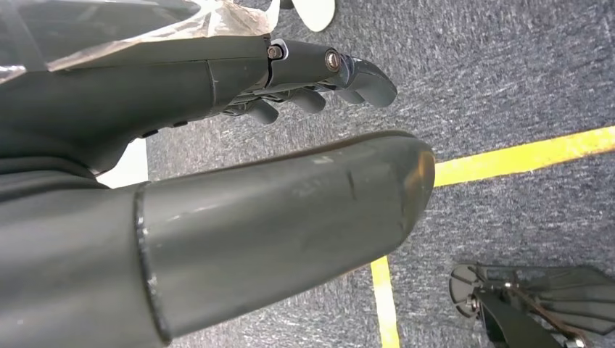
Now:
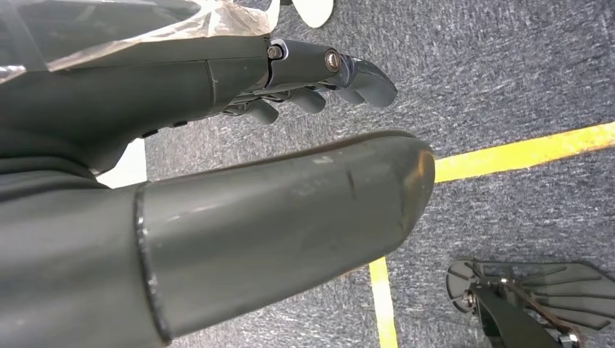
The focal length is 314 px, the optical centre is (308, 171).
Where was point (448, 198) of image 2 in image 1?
[451, 201]
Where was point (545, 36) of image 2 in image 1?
[548, 39]
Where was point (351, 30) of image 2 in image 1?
[353, 34]
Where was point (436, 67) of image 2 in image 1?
[438, 70]
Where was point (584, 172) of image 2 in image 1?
[588, 176]
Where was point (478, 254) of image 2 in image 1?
[481, 258]
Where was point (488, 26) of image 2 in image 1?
[490, 29]
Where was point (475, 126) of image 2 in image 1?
[477, 129]
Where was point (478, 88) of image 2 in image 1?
[480, 91]
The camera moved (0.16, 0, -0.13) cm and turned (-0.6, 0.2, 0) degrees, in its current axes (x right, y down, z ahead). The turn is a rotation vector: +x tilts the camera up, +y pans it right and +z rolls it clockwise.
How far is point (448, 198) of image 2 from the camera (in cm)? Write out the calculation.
In image 1: (451, 201)
Lens distortion: small
Corrected for the turn = (451, 201) rotated by (0.6, -0.2, 0) degrees = (450, 198)
Parallax in x = 450 − 448 = 2 px, too small to triangulate
Estimated depth ≈ 58.3 cm
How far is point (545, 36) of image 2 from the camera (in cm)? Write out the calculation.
In image 1: (548, 39)
Lens distortion: small
Corrected for the turn = (548, 39) rotated by (0.6, -0.2, 0) degrees = (547, 35)
Parallax in x = 547 − 545 = 2 px, too small to triangulate
Estimated depth ≈ 50.1 cm
